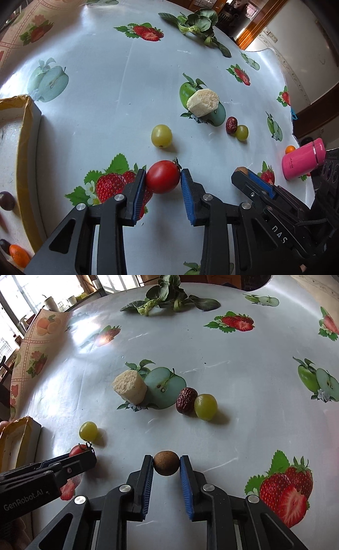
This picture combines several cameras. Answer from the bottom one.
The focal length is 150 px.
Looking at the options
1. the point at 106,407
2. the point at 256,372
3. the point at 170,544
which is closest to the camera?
the point at 170,544

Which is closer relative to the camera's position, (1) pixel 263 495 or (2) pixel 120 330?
(1) pixel 263 495

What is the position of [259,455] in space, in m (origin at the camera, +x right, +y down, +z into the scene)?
(0.083, 0.038, 0.116)

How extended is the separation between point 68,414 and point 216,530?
25.3 centimetres

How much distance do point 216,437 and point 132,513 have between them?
104mm

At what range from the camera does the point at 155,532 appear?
0.101 m

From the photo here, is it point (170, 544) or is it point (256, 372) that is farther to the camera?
point (256, 372)

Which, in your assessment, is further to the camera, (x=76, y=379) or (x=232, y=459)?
(x=76, y=379)

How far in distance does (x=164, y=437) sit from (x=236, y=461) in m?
0.075

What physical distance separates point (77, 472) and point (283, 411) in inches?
8.74

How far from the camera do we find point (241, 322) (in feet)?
0.689

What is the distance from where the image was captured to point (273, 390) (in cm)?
14.5

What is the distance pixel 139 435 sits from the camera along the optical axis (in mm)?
163

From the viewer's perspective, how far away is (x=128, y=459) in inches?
5.92

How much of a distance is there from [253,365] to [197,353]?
0.255ft

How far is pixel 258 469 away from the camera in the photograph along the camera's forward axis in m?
0.110

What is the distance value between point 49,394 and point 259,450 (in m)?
0.374

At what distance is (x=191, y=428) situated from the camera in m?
0.151

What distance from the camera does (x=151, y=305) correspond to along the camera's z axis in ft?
0.777

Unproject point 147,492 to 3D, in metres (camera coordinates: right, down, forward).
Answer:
(-0.013, 0.047, 0.079)

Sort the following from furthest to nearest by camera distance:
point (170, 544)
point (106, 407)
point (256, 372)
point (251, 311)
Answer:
point (251, 311), point (106, 407), point (256, 372), point (170, 544)

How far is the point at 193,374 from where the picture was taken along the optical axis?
184 millimetres

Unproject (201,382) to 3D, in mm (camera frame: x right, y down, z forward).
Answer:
(38, -36, 176)
